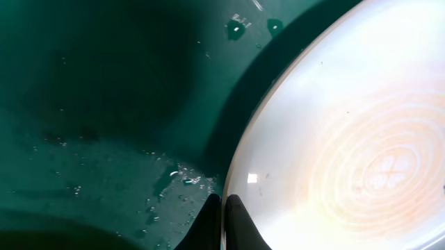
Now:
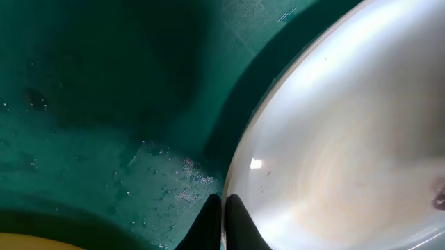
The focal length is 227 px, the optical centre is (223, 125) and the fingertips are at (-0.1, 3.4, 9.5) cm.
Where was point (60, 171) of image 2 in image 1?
[99, 198]
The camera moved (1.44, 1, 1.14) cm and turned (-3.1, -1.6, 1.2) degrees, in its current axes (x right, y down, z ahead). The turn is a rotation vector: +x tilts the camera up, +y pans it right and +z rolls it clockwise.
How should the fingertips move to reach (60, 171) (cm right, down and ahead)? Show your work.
In image 1: (99, 198)
Lens distortion: small
Corrected for the turn = (99, 198) rotated by (3.1, 1.6, -1.2) degrees = (110, 186)
Disparity in x = 110 - 60 = 50 px
Pixels from centre = 110 - 223 = -113 px
Depth = (focal length * move right - pixels from centre * move ahead) / disparity = (227 * 1.44 - (-113) * 1.14) / 50 = (326.88 - (-128.82)) / 50 = 455.7 / 50 = 9.1 cm
Right of the camera ≈ -6.7 cm
Down from the camera ≈ 1.9 cm
Offset = (right, down, depth) - fingertips = (-6.7, 1.9, 9.1) - (-0.1, 3.4, 9.5) = (-6.6, -1.5, -0.4) cm
Between the fingers? no
